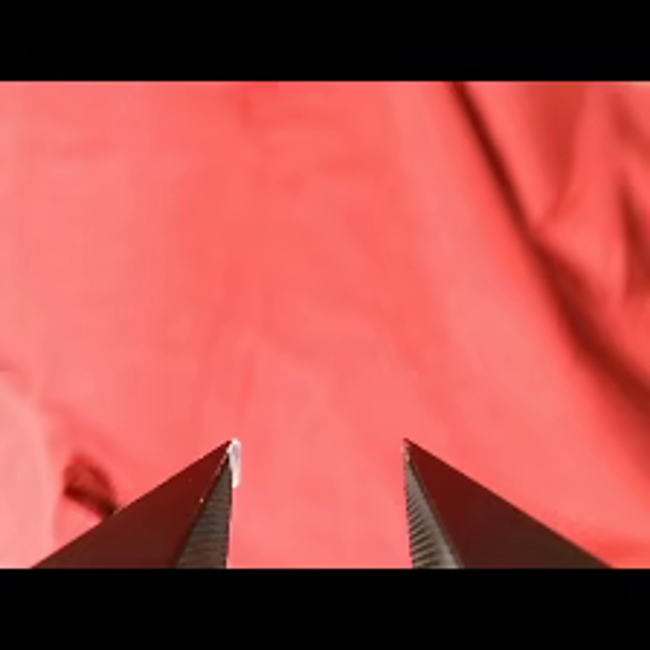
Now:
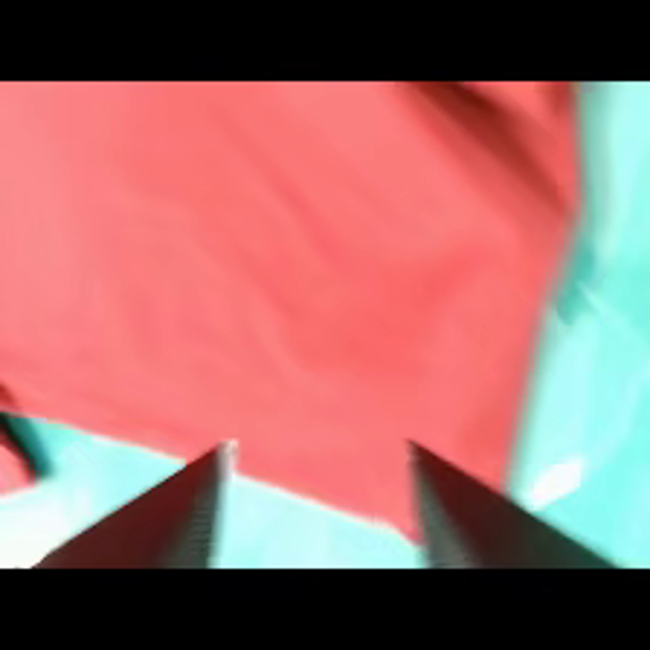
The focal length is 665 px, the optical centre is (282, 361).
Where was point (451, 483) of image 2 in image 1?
on the gripper
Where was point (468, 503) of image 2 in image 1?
on the gripper
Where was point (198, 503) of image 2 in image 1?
on the gripper
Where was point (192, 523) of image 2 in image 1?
on the gripper
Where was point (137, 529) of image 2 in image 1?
on the gripper
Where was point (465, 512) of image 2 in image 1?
on the gripper
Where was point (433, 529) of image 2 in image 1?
on the gripper
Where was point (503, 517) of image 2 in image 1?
on the gripper
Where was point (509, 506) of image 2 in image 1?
on the gripper
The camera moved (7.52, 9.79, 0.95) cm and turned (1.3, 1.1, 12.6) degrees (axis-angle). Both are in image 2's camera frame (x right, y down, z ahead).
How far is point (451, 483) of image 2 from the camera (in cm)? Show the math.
In image 1: it moves with the camera, so can't triangulate
Depth by eye ≈ 14.2 cm
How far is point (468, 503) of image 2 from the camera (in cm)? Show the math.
In image 1: it moves with the camera, so can't triangulate
Depth by eye ≈ 13.0 cm
